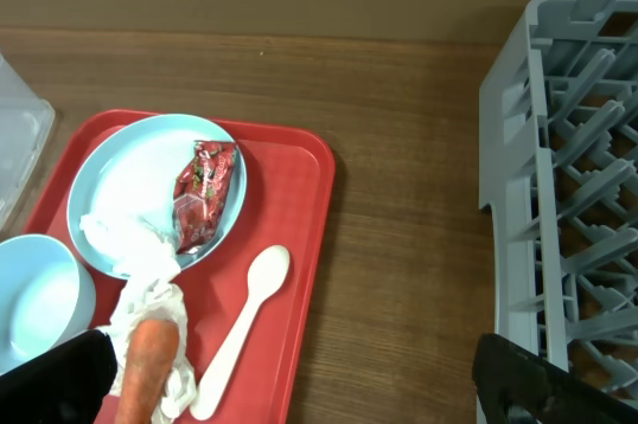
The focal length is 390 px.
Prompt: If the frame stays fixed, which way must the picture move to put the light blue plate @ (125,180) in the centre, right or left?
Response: Right.

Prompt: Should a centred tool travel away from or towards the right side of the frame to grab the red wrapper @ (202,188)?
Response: Away from.

